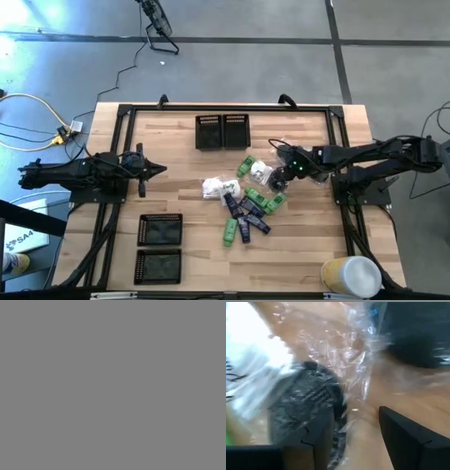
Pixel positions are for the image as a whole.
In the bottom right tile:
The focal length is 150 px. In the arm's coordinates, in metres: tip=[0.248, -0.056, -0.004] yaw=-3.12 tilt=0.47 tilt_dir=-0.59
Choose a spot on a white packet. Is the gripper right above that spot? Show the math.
White packet: pixel (236, 377)
Going straight down, the gripper lands at: (359, 411)
Error right in the image ~ -0.104 m
Error up in the image ~ 0.024 m
Image right, in the arm's axes = (cos(yaw), sin(yaw)) = (cos(-3.12), sin(-3.12)) = (-1.000, -0.022)
Image up, in the arm's axes = (-sin(yaw), cos(yaw)) = (0.022, -1.000)
Move = error right * image right + error up * image up = -0.104 * (-1.000, -0.022) + 0.024 * (0.022, -1.000) = (0.105, -0.022) m
Goal = tip + move = (0.248, -0.056) + (0.105, -0.022) = (0.353, -0.078) m
Length of the move = sqrt(0.105**2 + (-0.022)**2) = 0.107 m
Lined up (within 0.02 m)? 0.107 >= 0.02, so no
